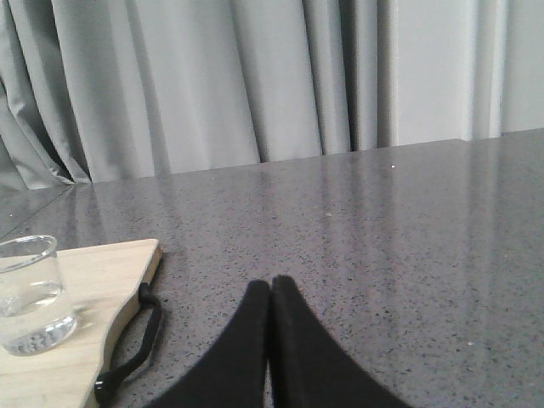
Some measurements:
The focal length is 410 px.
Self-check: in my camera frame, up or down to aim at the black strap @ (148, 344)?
down
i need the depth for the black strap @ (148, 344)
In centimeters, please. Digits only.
26.7
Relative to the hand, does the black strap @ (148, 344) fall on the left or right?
left
